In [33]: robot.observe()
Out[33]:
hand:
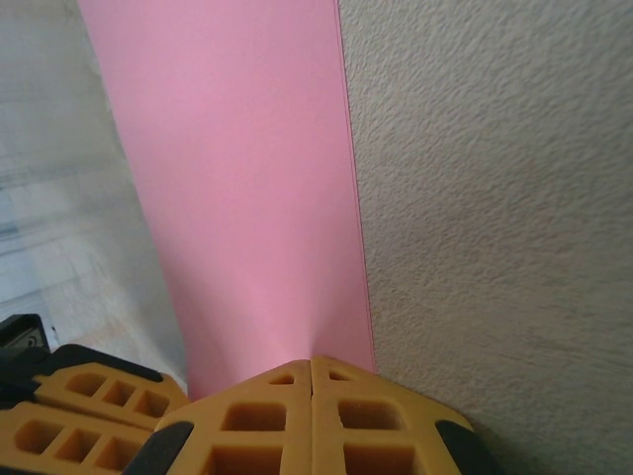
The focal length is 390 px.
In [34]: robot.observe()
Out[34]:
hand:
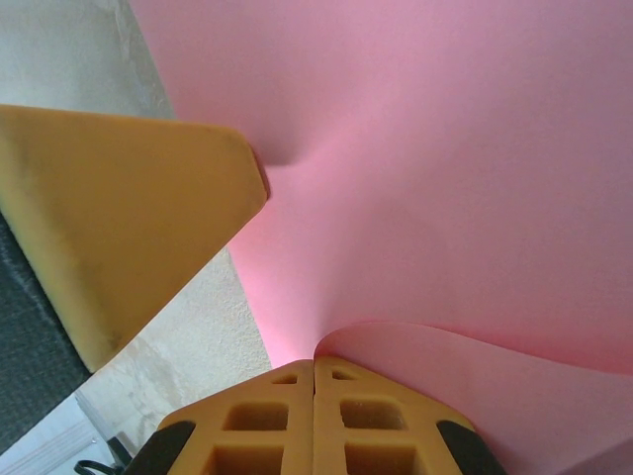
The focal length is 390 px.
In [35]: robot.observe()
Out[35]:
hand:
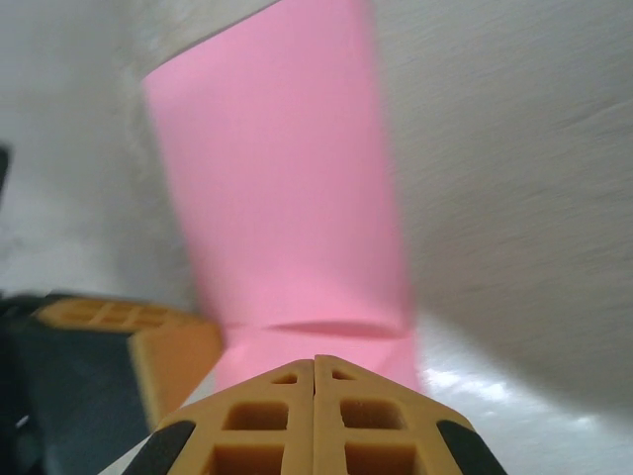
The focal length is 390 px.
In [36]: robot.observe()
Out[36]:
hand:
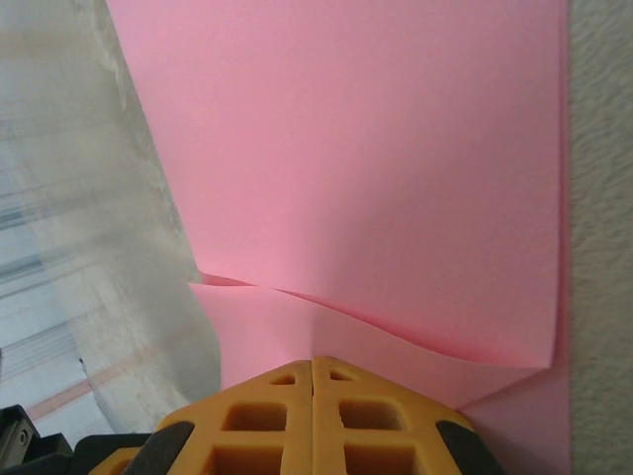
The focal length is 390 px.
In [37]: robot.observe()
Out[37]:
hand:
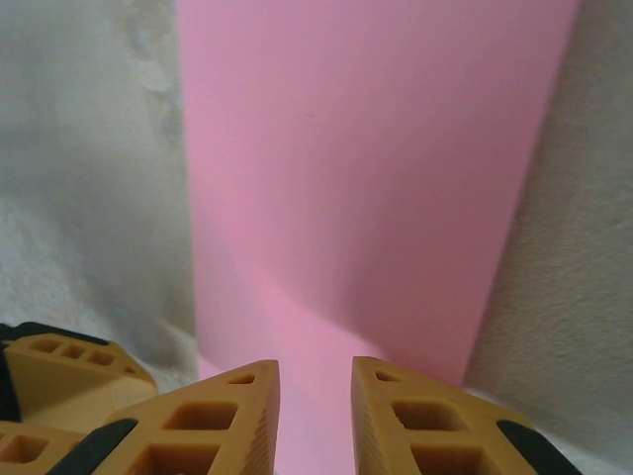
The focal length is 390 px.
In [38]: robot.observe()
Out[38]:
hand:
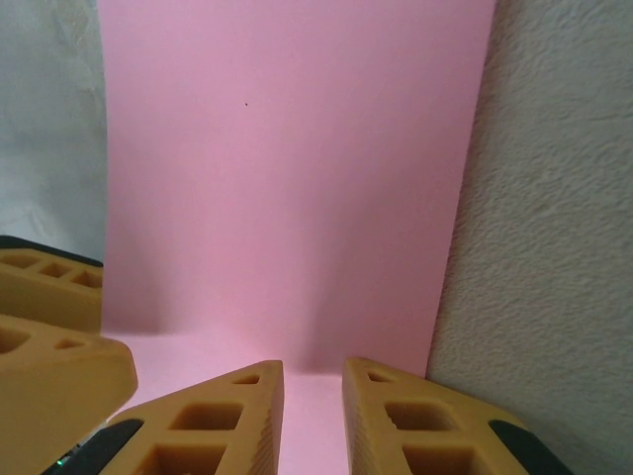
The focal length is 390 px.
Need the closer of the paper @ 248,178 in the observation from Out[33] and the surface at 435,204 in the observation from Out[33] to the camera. the surface at 435,204 in the observation from Out[33]
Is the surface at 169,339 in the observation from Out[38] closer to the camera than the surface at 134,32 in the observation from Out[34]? no
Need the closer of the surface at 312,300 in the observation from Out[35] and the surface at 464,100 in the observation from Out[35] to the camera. the surface at 464,100 in the observation from Out[35]
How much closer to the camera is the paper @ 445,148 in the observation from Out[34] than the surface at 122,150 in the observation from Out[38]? 6.2 centimeters
